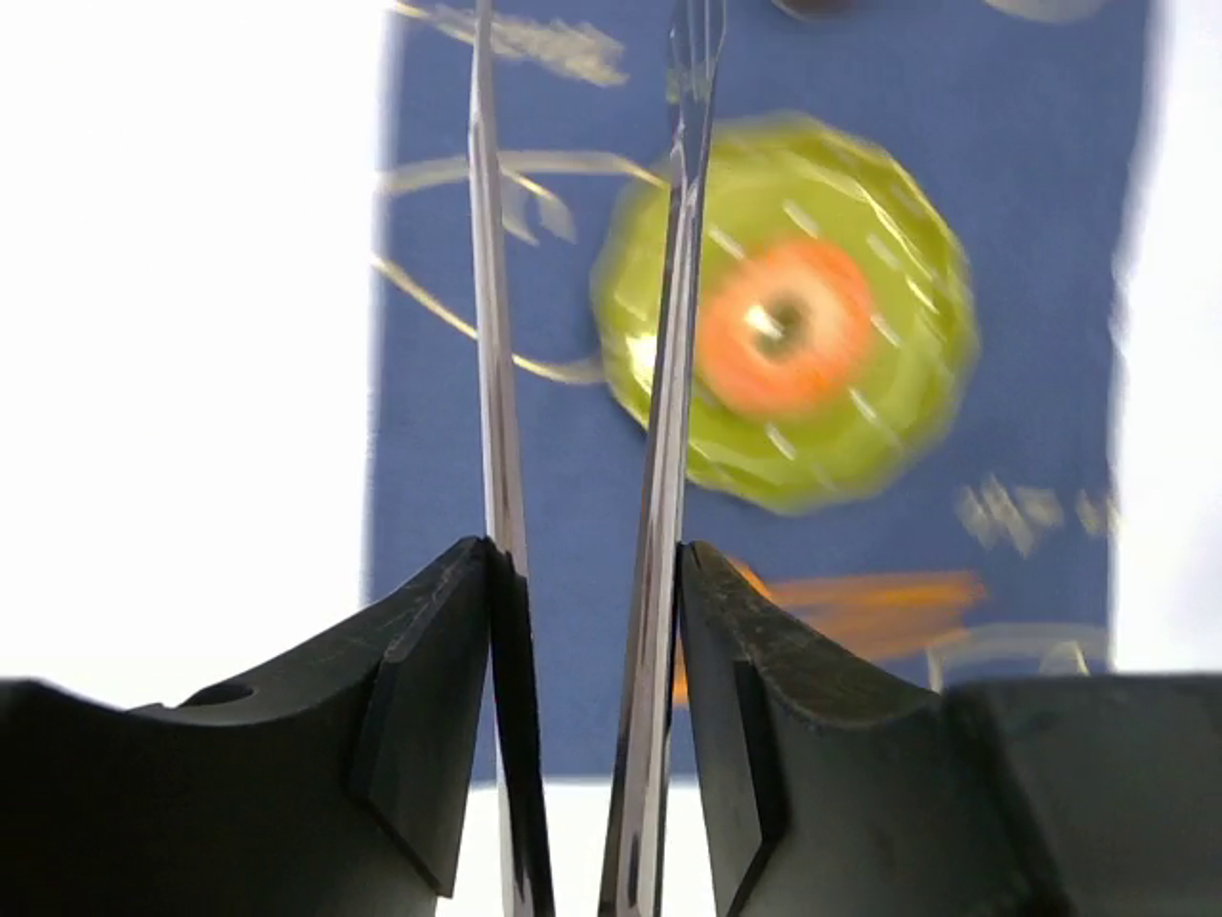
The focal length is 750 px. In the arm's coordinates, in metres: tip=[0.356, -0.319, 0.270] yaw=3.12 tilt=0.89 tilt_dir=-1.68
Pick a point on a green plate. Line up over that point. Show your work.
Green plate: at (787, 176)
Going straight down, the gripper lands at: (557, 499)
Offset right in the picture ≈ 0.121 m
Offset up in the picture ≈ 0.170 m
Picture right, in the arm's axes = (cos(yaw), sin(yaw)) = (cos(3.12), sin(3.12)) = (-1.000, 0.022)
Picture up, in the arm's axes = (-sin(yaw), cos(yaw)) = (-0.022, -1.000)
Move = offset right × picture right + offset up × picture up = 0.121 × (-1.000, 0.022) + 0.170 × (-0.022, -1.000) = (-0.125, -0.167) m
New position = tip + move = (0.356, -0.319) + (-0.125, -0.167) = (0.231, -0.486) m
Distance to move = √((-0.125)² + (-0.167)²) = 0.209 m
Lined up already (within 0.02 m)? 0.209 ≥ 0.02, so no
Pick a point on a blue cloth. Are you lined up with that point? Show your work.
Blue cloth: at (1007, 113)
Going straight down, the gripper lands at: (557, 499)
Offset right in the picture ≈ 0.249 m
Offset up in the picture ≈ 0.210 m
Picture right, in the arm's axes = (cos(yaw), sin(yaw)) = (cos(3.12), sin(3.12)) = (-1.000, 0.022)
Picture up, in the arm's axes = (-sin(yaw), cos(yaw)) = (-0.022, -1.000)
Move = offset right × picture right + offset up × picture up = 0.249 × (-1.000, 0.022) + 0.210 × (-0.022, -1.000) = (-0.254, -0.205) m
New position = tip + move = (0.356, -0.319) + (-0.254, -0.205) = (0.102, -0.524) m
Distance to move = √((-0.254)² + (-0.205)²) = 0.326 m
Lined up (within 0.02 m)? 0.326 ≥ 0.02, so no
